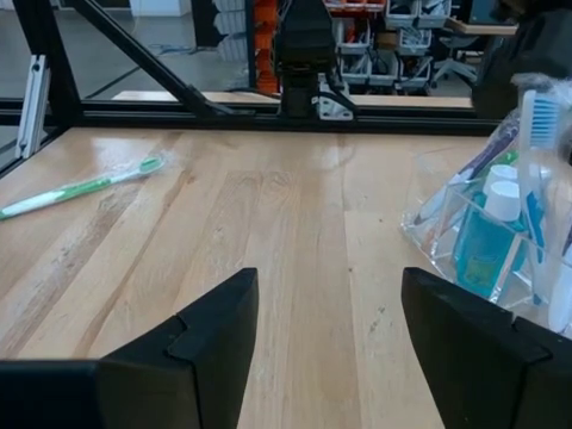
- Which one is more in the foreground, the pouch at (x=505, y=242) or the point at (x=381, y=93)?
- The pouch at (x=505, y=242) is in front.
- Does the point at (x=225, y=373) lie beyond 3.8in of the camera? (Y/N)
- N
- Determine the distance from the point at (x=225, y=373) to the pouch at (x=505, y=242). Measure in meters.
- 0.256m or so.
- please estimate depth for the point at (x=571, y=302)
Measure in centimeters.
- About 24.0cm.
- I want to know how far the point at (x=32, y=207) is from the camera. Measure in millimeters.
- I'd estimate 416mm.
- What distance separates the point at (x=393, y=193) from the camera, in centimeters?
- I'd say 44.1cm.
